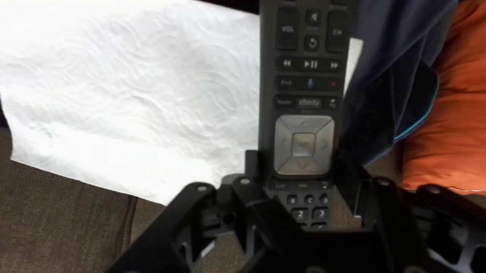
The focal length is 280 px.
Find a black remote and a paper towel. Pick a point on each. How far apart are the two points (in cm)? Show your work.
Black remote: at (304, 25), depth ≈ 13.9 cm
Paper towel: at (129, 72), depth ≈ 21.3 cm
Gap in the image plane ≈ 11.9 cm
Depth gap = 21.3 − 13.9 = 7.4 cm
Straight-line distance = √(gap in the image plane² + depth gap²) = √(11.9² + 7.4²) = 14.0 cm
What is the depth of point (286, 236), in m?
0.083
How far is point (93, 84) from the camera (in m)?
0.223
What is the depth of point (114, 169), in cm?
25.2
